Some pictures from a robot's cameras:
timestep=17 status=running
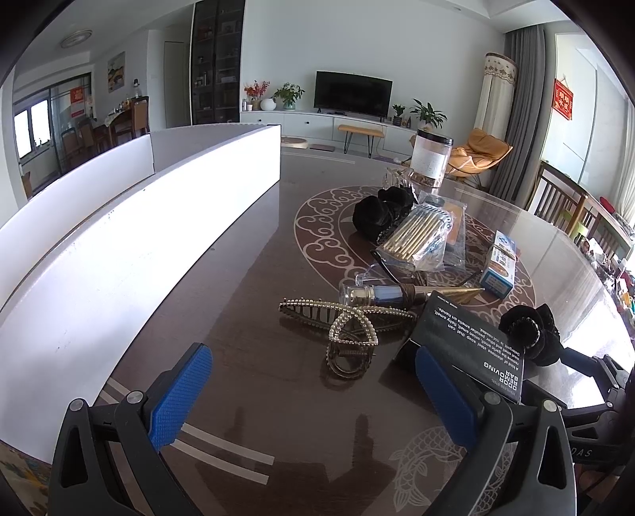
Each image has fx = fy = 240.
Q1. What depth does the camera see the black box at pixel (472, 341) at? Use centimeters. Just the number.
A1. 14.6

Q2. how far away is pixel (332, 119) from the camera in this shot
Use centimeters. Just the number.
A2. 241.6

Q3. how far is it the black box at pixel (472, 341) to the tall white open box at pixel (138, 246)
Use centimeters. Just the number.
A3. 25.8

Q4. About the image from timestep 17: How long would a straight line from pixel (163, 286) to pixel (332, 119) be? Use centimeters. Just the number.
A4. 288.5

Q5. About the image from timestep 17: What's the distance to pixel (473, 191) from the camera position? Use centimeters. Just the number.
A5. 54.6

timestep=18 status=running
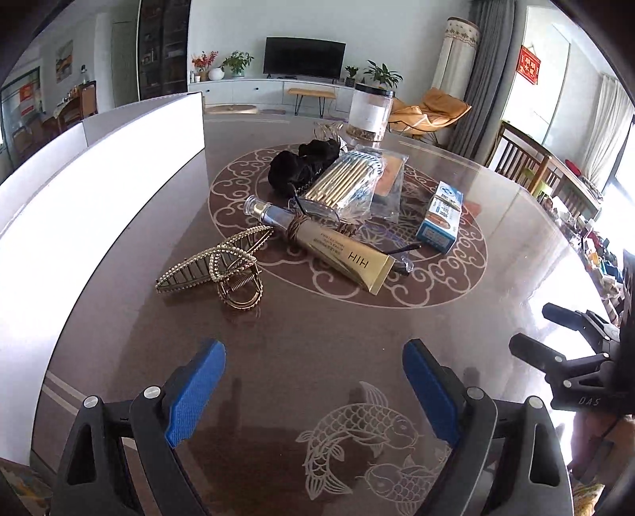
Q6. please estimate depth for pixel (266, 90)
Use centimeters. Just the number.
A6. 215.2

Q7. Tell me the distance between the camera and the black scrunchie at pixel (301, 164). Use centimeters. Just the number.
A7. 24.6

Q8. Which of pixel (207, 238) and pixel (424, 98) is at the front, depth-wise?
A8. pixel (207, 238)

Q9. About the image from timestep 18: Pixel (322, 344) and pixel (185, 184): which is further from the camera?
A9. pixel (185, 184)

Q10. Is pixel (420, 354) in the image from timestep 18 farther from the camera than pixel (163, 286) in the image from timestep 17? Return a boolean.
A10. false

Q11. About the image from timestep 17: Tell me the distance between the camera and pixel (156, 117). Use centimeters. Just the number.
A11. 304.7

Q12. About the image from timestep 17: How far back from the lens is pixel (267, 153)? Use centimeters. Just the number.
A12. 33.5

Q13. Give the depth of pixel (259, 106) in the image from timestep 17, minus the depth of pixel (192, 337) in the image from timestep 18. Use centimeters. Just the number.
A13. 243.1

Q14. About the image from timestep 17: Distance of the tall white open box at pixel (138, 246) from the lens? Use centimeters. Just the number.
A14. 15.1

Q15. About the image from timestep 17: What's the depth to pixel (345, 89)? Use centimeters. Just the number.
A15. 224.8

